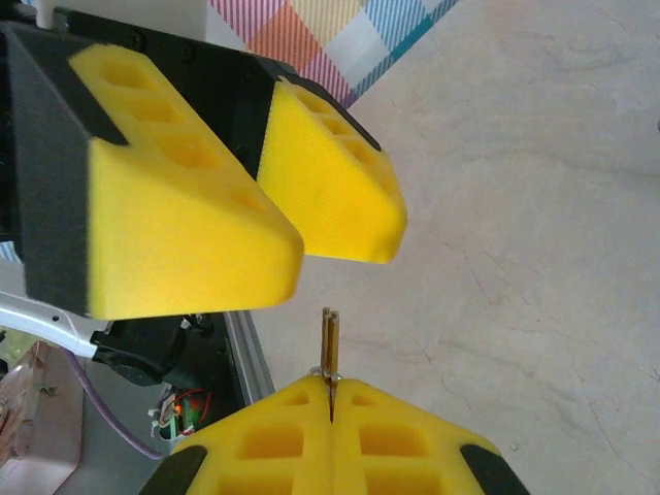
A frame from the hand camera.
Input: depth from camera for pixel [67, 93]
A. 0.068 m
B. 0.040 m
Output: A. 0.068 m
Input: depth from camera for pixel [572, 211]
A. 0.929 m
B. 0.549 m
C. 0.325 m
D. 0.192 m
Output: C. 0.325 m
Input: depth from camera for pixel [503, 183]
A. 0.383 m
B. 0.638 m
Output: A. 0.383 m
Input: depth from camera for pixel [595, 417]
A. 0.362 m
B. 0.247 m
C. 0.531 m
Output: B. 0.247 m
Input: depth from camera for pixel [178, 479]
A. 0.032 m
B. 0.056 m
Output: B. 0.056 m
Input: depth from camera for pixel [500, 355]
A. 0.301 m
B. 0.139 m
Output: A. 0.301 m
